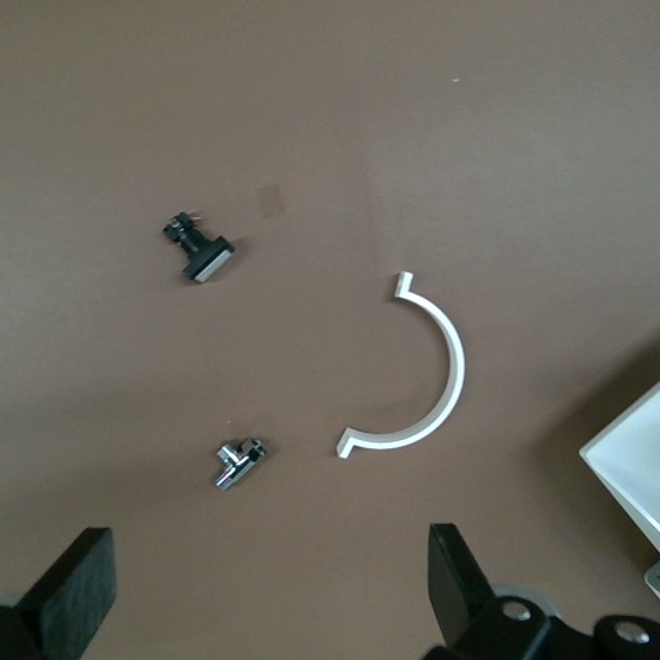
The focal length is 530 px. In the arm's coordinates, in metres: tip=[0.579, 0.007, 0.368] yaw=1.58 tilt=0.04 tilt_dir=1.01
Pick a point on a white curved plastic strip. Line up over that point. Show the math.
White curved plastic strip: at (354, 439)
Spot straight below the gripper: (286, 358)
Error right in the picture ~ 0.066 m
Error up in the picture ~ -0.080 m
Picture right, in the arm's axes = (cos(yaw), sin(yaw)) = (cos(1.58), sin(1.58)) = (-0.009, 1.000)
Picture up, in the arm's axes = (-sin(yaw), cos(yaw)) = (-1.000, -0.009)
Move = error right * picture right + error up * picture up = 0.066 * (-0.009, 1.000) + (-0.080) * (-1.000, -0.009) = (0.079, 0.067) m
Target = tip + move = (0.579, 0.007) + (0.079, 0.067) = (0.658, 0.074) m
Length of the move = sqrt(0.079**2 + 0.067**2) = 0.104 m
Lined up already (within 0.02 m)? 0.104 >= 0.02, so no
